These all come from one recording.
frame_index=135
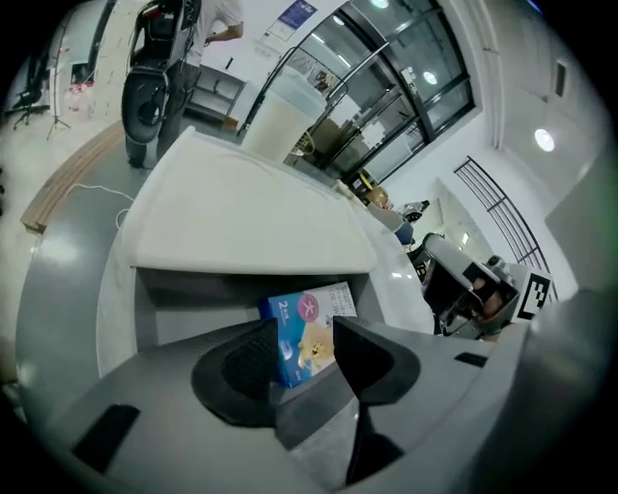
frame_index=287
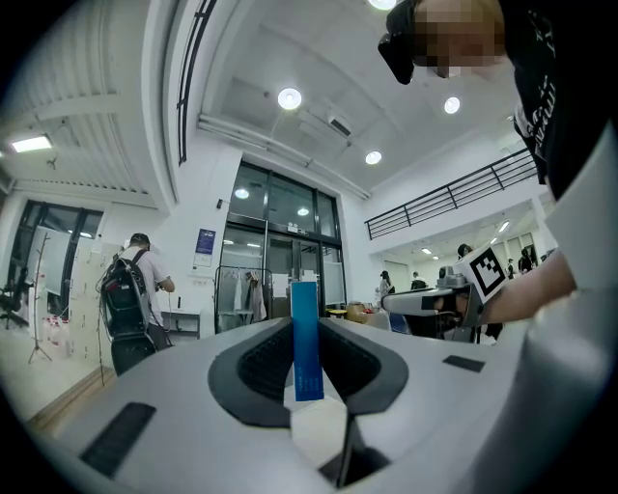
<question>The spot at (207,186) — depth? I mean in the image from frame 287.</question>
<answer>around 2.61 metres</answer>
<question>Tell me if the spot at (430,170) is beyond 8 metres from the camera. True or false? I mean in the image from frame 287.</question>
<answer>false</answer>
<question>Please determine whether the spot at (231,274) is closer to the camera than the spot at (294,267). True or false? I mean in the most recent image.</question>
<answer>true</answer>
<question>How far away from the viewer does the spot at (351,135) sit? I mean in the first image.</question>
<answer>around 2.46 metres</answer>
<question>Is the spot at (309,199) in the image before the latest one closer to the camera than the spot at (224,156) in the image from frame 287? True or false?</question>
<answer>true</answer>
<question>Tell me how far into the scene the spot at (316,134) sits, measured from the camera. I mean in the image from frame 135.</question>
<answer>around 2.36 metres</answer>
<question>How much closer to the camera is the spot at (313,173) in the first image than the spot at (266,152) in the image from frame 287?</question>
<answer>1.10 metres</answer>
